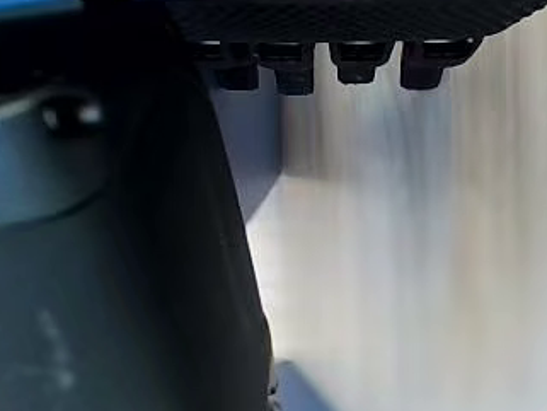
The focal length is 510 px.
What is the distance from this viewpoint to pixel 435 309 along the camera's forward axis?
0.24 meters

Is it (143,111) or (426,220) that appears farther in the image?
(426,220)

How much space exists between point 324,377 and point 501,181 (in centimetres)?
13.0

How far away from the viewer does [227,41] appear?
0.08 m

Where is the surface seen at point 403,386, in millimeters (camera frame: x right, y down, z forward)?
(62, 87, 245)

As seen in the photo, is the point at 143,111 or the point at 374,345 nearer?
the point at 143,111

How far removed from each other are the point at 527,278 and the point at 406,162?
0.08 metres

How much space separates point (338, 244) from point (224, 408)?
183 mm

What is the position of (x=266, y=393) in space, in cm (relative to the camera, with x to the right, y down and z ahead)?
(-0.1, 3.2, 8.9)

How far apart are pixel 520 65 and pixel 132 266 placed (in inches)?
8.39

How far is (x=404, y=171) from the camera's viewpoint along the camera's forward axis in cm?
23.1

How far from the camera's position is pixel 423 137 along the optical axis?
0.742 feet

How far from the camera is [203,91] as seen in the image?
7.2 cm

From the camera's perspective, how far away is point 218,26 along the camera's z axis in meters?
0.07

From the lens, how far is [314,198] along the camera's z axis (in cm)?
25.4

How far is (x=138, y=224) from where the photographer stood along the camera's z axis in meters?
0.06

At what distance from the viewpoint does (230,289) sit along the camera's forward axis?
0.243ft

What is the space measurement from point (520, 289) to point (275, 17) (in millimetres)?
209

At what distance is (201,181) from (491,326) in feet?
0.68

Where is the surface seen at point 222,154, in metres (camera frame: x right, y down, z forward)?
(-0.007, -0.008, 0.077)

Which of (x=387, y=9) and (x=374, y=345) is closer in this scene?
(x=387, y=9)
